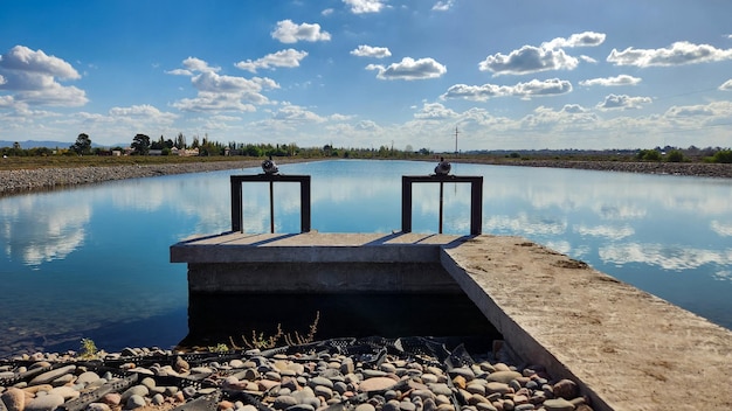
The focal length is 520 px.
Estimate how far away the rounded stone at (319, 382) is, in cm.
460.9
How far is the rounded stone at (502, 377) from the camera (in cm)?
459.4
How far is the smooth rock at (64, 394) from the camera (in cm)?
432.8
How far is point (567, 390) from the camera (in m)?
3.96
